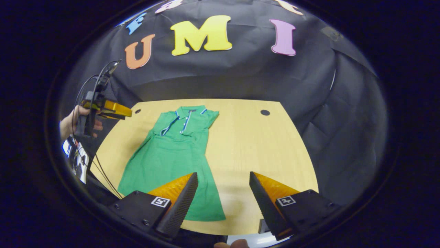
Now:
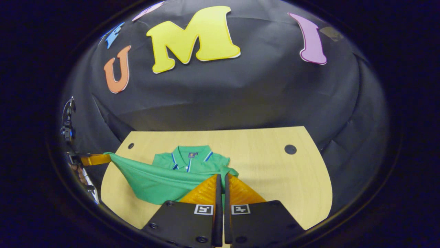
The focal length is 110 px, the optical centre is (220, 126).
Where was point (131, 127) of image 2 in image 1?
[139, 98]
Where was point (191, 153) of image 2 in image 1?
[191, 110]
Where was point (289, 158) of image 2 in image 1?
[264, 118]
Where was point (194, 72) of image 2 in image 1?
[200, 56]
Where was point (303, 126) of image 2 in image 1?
[279, 102]
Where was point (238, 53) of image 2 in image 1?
[230, 47]
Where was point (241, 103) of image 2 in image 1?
[230, 79]
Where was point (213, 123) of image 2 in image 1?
[209, 93]
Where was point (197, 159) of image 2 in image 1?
[195, 113]
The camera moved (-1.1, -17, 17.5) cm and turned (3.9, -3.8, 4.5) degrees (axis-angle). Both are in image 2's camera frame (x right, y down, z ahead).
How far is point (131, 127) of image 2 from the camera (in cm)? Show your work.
In image 1: (139, 98)
Lens distortion: too large to triangulate
Depth ~ 58.2 cm
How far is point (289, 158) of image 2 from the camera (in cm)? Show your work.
In image 1: (264, 118)
Lens distortion: too large to triangulate
Depth ~ 33.1 cm
